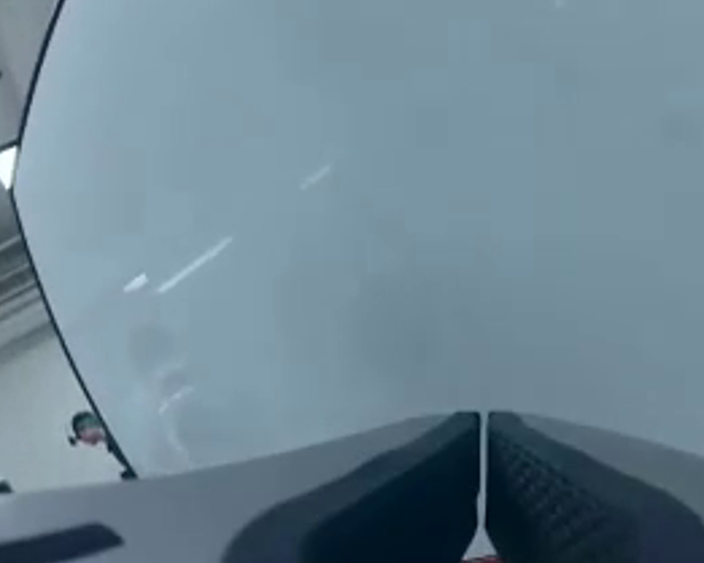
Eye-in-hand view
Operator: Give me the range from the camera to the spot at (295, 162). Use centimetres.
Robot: 28.3
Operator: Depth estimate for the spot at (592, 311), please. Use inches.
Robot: 7.5
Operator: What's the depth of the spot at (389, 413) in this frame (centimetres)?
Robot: 29.4
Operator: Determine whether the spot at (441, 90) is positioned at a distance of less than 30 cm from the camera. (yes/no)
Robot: yes
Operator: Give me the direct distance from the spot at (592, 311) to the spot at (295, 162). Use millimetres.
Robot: 214
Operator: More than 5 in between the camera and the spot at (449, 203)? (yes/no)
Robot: yes
